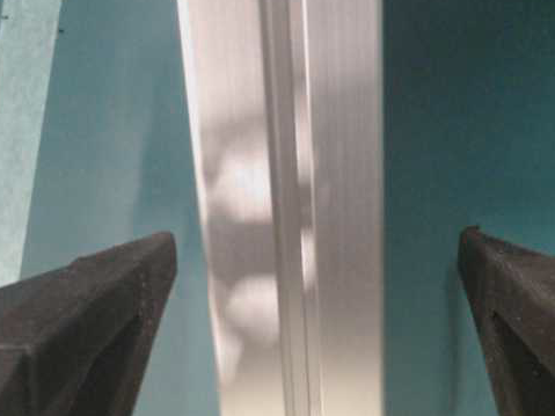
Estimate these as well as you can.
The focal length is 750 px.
> Taking the metal rail at [278, 248] as the reference, how far behind it is point [520, 17] in depth, in cm?
4.8 cm
> how far away is point [294, 196] from the camera in this shot
I need it in cm.
12.6 cm
> Depth estimate for point [350, 112], please. I need it in cm.
11.4 cm
